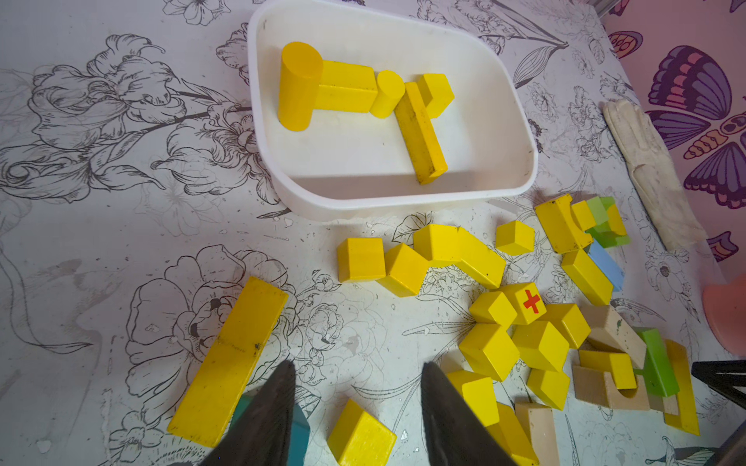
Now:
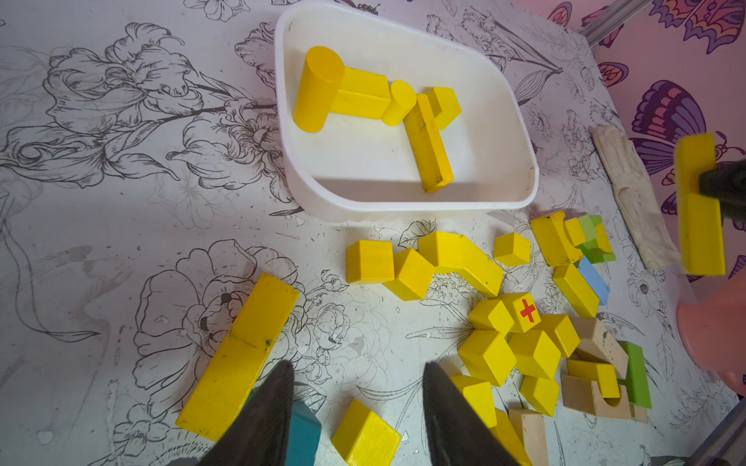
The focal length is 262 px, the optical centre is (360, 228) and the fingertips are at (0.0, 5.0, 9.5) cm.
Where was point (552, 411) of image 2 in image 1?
[562, 404]
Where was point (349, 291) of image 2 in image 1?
[341, 290]
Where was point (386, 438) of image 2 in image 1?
[380, 439]
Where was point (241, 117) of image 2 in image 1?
[224, 120]
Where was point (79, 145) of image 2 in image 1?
[65, 160]
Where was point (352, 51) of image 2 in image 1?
[334, 44]
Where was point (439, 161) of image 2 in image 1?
[431, 151]
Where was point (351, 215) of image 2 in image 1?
[338, 213]
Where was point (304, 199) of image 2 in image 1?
[289, 200]
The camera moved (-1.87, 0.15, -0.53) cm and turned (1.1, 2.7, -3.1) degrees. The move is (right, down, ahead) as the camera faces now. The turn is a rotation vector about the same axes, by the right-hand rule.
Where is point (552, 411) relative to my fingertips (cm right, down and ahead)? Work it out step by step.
Match in image 1: (562, 404)
Lens distortion: small
With the camera's turn undone = (562, 404) rotated by (-1.1, -2.7, 3.1) degrees = (536, 416)
Disparity in x = 536 − 552 = -16 px
Pixels from centre = 536 − 360 = 176 px
Depth = (focal length × move right − pixels from centre × move ahead) ÷ disparity = (262 × (-1.87) − 176 × (-0.53)) ÷ (-16) = (-489.94 − (-93.28)) ÷ (-16) = -396.66 ÷ (-16) = 24.8 cm
Right of the camera ≈ 18.3 cm
Down from the camera ≈ 16.2 cm
Offset = (right, down, depth) − fingertips = (18.3, 16.2, 24.8) − (0.0, 5.0, 9.5) = (18.3, 11.2, 15.3) cm
Is that point where the fingertips would close? no
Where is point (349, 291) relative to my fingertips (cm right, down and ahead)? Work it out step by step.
Match in image 1: (341, 290)
Lens distortion: small
With the camera's turn undone = (341, 290) rotated by (-1.1, -2.7, 3.1) degrees = (325, 294)
Disparity in x = 325 − 349 = -24 px
Pixels from centre = 325 − 360 = -35 px
Depth = (focal length × move right − pixels from centre × move ahead) ÷ disparity = (262 × (-1.87) − (-35) × (-0.53)) ÷ (-24) = (-489.94 − 18.55) ÷ (-24) = -508.49 ÷ (-24) = 21.2 cm
Right of the camera ≈ -0.9 cm
Down from the camera ≈ 4.7 cm
Offset = (right, down, depth) − fingertips = (-0.9, 4.7, 21.2) − (0.0, 5.0, 9.5) = (-0.9, -0.3, 11.7) cm
Is that point where the fingertips would close? no
